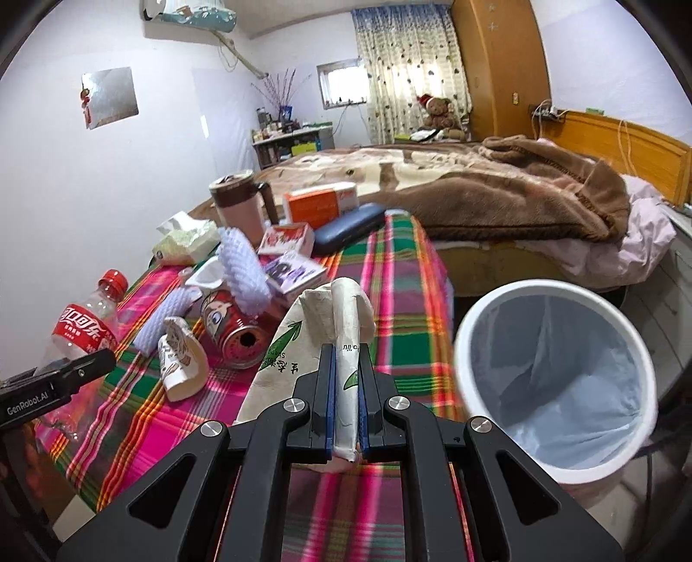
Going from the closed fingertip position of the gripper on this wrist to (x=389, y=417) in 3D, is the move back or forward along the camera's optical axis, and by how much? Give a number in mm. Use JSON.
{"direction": "back", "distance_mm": 56}

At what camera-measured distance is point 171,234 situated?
459 millimetres

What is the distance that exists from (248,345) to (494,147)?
151.8 cm

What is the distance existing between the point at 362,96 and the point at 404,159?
1.56 meters

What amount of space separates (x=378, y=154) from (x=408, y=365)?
1.53 metres

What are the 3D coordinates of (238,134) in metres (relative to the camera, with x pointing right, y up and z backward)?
(-0.924, 1.399, -2.029)

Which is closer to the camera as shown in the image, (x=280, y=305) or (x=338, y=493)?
(x=338, y=493)

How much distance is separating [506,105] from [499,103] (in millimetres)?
53

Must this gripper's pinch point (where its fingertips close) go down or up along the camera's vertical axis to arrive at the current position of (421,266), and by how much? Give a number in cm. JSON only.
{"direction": "up", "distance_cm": 6.2}

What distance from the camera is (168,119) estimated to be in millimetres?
1255

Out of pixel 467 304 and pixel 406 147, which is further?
pixel 406 147

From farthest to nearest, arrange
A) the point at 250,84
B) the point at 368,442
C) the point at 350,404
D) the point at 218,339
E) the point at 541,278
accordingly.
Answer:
the point at 250,84 → the point at 541,278 → the point at 218,339 → the point at 350,404 → the point at 368,442

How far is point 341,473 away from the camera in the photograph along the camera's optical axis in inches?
5.76

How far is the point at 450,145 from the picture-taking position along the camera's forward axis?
161.9cm

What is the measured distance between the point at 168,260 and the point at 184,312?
21.5 cm

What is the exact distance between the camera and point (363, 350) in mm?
108

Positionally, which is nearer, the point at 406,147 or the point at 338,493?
the point at 338,493

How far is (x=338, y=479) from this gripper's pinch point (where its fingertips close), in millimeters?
92

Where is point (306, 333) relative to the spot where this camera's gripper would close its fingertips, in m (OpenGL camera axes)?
(-0.017, 0.013, -0.003)

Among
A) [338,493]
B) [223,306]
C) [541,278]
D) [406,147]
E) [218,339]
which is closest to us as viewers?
[338,493]

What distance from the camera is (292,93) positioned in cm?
224.9

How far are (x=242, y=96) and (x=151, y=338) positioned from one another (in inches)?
104.18

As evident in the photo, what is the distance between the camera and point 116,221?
1053 mm

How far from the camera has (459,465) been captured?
0.200ft

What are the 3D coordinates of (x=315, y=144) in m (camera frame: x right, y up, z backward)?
(-0.213, 1.323, -2.218)

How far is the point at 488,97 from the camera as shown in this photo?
4.571 feet

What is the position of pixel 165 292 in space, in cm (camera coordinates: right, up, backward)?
(-30.0, -1.0, -39.2)
